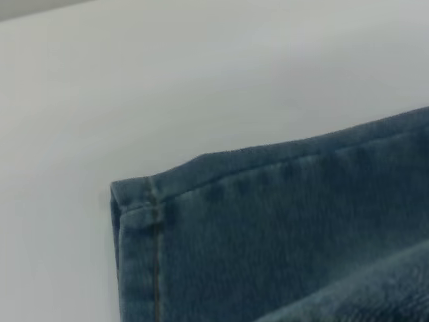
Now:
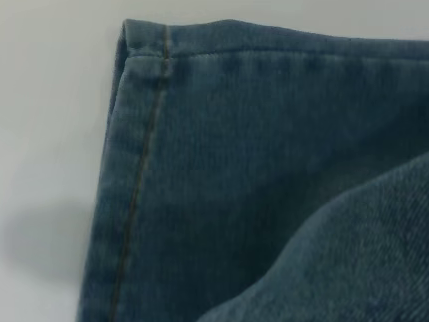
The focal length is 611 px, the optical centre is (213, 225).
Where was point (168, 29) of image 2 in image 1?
[151, 179]
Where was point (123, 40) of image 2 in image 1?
[114, 201]
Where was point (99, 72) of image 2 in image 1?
[99, 236]
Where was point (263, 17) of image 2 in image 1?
[234, 142]
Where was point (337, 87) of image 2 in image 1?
[319, 184]
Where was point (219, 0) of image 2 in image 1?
[190, 140]
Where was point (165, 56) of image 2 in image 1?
[153, 204]
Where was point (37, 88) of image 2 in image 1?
[48, 267]
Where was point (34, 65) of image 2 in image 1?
[41, 248]
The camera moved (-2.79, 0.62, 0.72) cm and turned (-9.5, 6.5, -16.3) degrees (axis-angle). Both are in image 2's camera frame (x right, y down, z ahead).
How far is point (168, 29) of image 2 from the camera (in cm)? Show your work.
Same point in image 1: (151, 179)
Lens distortion: small
With the camera's turn undone = (151, 179) rotated by (9.5, -6.5, 16.3) degrees = (109, 48)
Shift in x = 109 - 168 = -59 px
Pixels from centre = 109 - 213 = -104 px
Depth = (focal length × move right - pixels from centre × move ahead) / shift = (611 × (-2.79) - (-104) × 0.72) / (-59) = (-1704.69 - (-74.88)) / (-59) = -1629.81 / (-59) = 27.6 cm
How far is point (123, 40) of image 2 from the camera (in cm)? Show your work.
Same point in image 1: (114, 201)
Lens distortion: small
With the camera's turn undone = (114, 201) rotated by (9.5, -6.5, 16.3) degrees = (65, 59)
Shift in x = 65 - 123 = -58 px
Pixels from centre = 65 - 213 = -148 px
Depth = (focal length × move right - pixels from centre × move ahead) / shift = (611 × (-2.79) - (-148) × 0.72) / (-58) = (-1704.69 - (-106.56)) / (-58) = -1598.13 / (-58) = 27.6 cm
